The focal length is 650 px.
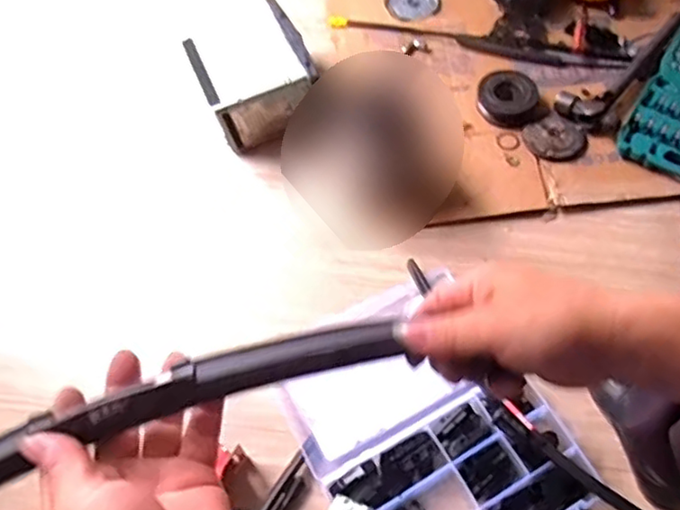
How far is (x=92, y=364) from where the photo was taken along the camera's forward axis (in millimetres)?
1027

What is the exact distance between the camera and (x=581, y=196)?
1007mm

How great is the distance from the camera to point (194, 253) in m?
1.126

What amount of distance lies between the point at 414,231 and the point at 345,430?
13.97 inches

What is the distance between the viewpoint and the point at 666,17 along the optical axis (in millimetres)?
1212

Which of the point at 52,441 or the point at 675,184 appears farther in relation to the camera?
the point at 675,184

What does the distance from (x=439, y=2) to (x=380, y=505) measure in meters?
0.945

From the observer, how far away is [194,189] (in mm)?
1197

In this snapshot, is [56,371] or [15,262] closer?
[56,371]

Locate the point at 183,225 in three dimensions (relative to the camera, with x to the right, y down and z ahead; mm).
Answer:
(-254, -46, 1164)

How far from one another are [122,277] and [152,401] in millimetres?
786

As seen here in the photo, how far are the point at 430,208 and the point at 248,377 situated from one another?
69.4 cm

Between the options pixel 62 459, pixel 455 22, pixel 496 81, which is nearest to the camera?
pixel 62 459

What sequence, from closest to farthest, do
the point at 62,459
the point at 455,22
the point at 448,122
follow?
the point at 62,459, the point at 448,122, the point at 455,22

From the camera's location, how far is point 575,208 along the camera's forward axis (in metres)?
1.005

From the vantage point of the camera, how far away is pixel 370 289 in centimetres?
99.0

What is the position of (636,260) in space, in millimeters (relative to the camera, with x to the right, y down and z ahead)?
(470, 8, 966)

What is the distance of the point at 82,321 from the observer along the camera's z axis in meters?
1.073

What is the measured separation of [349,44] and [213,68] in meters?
0.264

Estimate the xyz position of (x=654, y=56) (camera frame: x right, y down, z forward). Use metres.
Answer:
(0.576, -0.367, 1.131)

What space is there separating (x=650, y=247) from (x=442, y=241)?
334 millimetres

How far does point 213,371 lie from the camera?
1.245 ft

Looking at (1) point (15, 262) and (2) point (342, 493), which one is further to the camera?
(1) point (15, 262)
